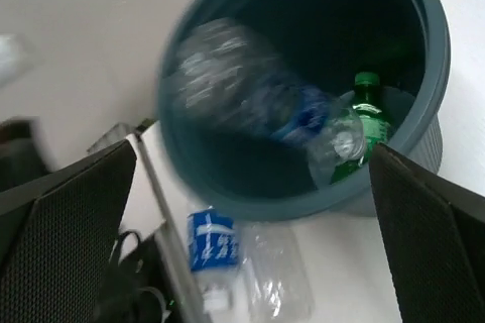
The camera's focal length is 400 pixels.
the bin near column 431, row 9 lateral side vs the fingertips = right
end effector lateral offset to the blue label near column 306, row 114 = right by 4cm
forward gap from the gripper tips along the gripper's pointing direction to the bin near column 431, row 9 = 12cm
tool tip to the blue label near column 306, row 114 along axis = 15cm
